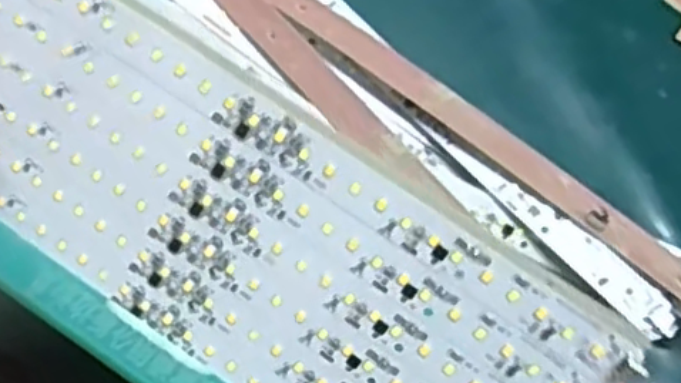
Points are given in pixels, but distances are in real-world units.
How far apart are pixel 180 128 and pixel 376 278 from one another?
84 mm

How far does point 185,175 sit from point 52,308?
0.237 feet

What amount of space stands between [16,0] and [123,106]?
0.171 feet

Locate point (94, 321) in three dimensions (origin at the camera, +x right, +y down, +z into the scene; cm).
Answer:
(-9.2, 4.9, 29.7)

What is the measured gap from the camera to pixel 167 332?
1.000 feet

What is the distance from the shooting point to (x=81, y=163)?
0.962 feet

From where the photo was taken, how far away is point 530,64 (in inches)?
17.06

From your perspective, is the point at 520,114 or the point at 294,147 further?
the point at 520,114

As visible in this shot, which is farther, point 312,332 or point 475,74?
point 475,74

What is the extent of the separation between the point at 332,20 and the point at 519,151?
0.355ft

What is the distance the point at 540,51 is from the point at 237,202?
0.214 meters

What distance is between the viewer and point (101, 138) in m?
0.288

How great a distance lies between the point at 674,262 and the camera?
0.381 metres

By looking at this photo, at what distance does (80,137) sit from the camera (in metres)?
0.290

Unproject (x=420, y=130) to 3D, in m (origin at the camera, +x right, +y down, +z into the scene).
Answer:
(0.036, -0.028, 0.403)

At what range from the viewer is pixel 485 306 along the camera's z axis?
274 millimetres

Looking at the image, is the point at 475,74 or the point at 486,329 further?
the point at 475,74

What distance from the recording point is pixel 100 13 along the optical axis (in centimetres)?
27.3

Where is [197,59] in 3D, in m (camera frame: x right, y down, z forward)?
(-0.048, -0.044, 0.273)

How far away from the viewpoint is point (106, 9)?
0.895ft

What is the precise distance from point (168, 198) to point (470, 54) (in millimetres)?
203
